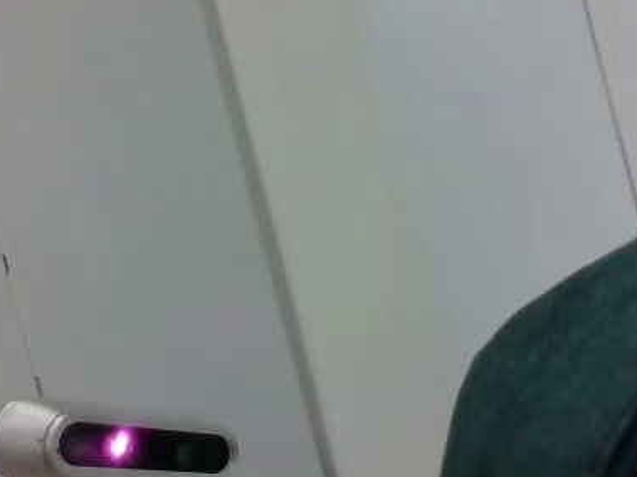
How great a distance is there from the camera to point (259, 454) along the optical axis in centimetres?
141.5

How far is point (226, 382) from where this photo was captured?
141.2cm

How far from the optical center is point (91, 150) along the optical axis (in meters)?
1.40

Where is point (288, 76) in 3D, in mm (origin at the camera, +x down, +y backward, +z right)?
(-193, -1220, -36)

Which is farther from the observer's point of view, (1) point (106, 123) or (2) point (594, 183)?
(1) point (106, 123)

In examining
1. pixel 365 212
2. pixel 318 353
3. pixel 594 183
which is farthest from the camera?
pixel 318 353

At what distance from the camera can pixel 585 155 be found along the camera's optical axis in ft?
2.38

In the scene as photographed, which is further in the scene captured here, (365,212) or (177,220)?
(177,220)

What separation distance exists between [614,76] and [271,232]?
30.96 inches

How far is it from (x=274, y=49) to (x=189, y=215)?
11.50 inches

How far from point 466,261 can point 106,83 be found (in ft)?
2.26

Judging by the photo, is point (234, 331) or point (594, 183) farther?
point (234, 331)

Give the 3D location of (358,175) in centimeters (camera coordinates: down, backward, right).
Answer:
(-6.8, -109.3, 4.3)

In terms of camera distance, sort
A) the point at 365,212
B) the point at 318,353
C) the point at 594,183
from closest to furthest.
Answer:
the point at 594,183, the point at 365,212, the point at 318,353

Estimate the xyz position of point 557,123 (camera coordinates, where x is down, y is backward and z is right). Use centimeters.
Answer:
(-8.4, -74.8, 17.4)

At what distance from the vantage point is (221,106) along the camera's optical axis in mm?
1429

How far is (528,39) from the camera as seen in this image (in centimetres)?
75.6

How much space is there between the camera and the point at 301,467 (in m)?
1.42

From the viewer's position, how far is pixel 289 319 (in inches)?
55.91

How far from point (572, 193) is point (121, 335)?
0.81 metres

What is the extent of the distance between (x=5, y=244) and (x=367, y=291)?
53.1cm

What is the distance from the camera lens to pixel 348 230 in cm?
115.9

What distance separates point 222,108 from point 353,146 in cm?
38.8
